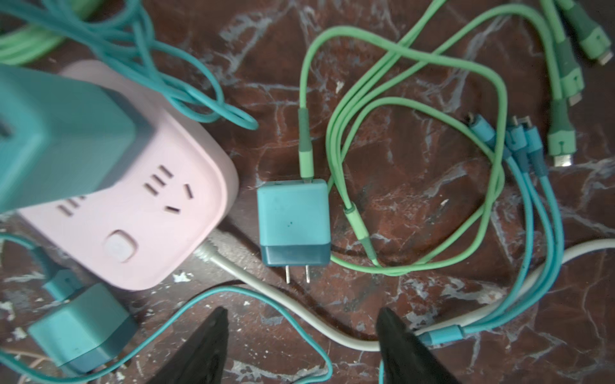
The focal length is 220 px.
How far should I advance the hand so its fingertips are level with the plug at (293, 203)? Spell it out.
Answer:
Four centimetres.
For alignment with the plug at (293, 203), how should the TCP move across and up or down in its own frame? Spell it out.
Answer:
Zero centimetres left, then three centimetres up.
